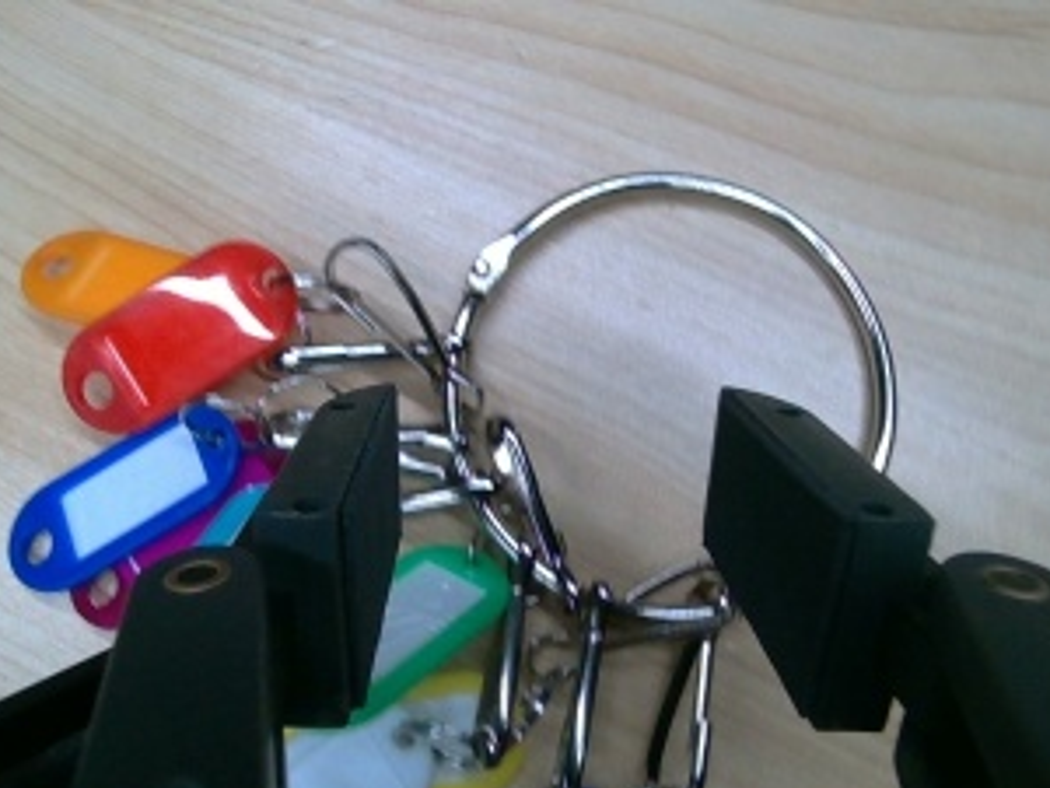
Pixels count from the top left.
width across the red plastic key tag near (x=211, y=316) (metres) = 0.021
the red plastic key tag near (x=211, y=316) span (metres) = 0.048
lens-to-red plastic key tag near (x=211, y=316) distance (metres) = 0.136
